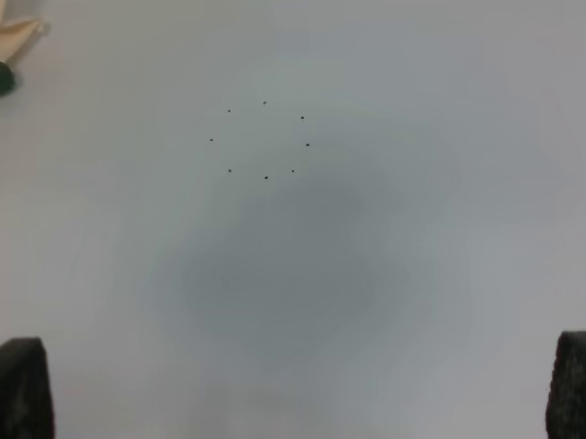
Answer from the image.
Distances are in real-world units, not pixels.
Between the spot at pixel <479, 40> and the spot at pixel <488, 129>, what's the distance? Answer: I get 121 millimeters.
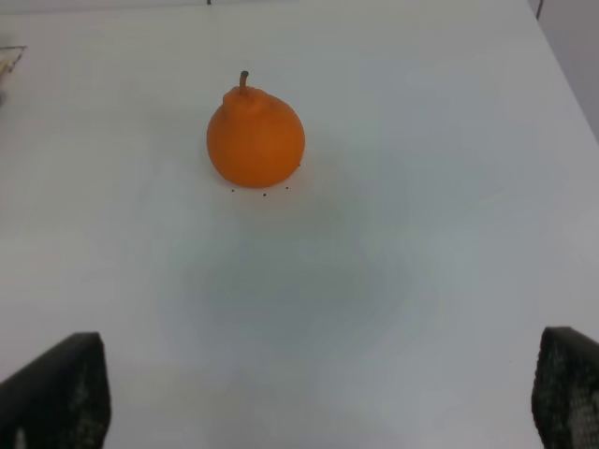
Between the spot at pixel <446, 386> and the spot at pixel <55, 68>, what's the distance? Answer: I get 515 millimeters.
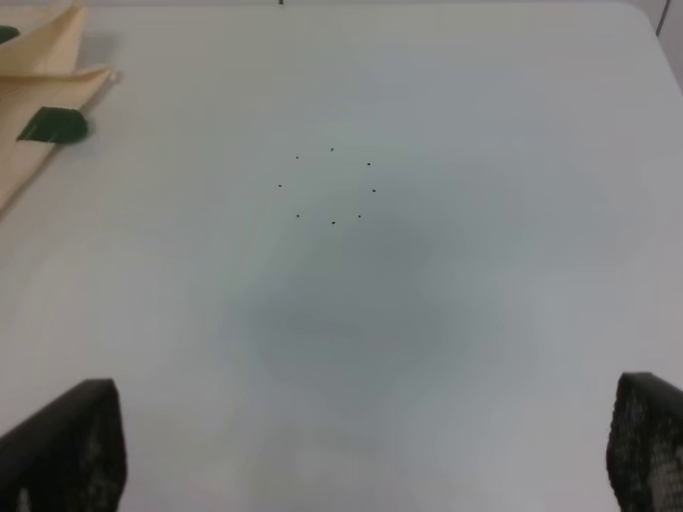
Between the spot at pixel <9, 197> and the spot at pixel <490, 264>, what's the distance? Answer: I get 375 millimeters.
